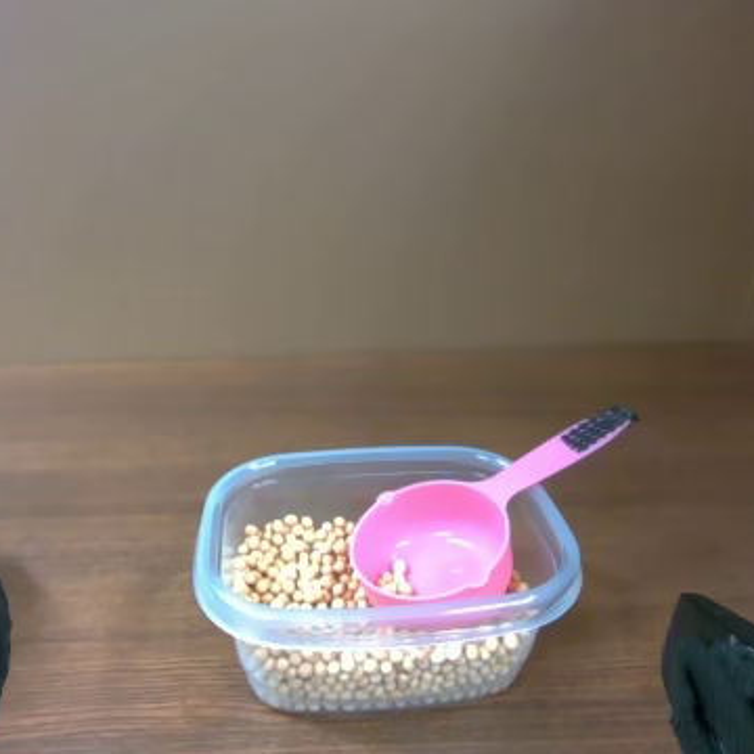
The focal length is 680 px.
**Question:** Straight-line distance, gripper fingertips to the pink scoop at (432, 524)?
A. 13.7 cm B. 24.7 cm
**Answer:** B

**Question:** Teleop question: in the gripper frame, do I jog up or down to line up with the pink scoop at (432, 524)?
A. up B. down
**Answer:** B

